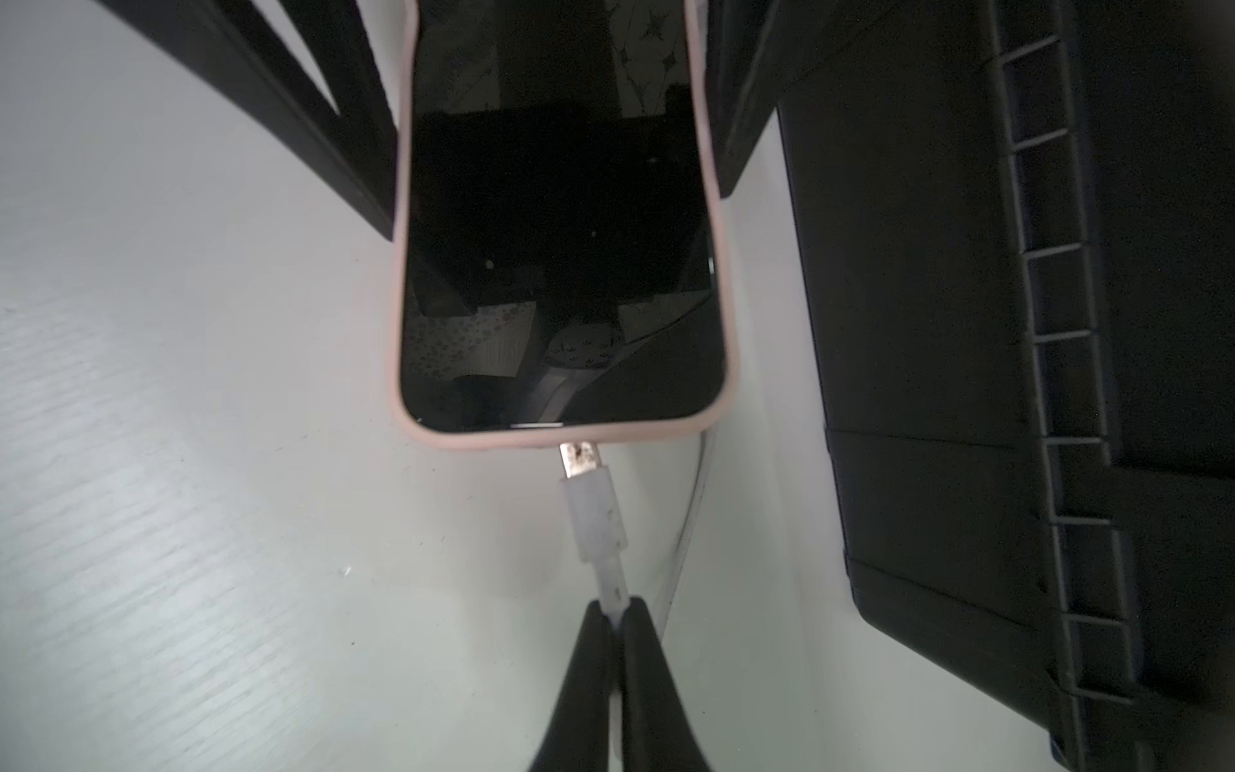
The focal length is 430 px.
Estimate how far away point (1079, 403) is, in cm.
14.3
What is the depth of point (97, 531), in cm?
11.8
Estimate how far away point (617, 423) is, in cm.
8.2
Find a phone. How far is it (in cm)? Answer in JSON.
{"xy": [563, 307], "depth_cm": 8.7}
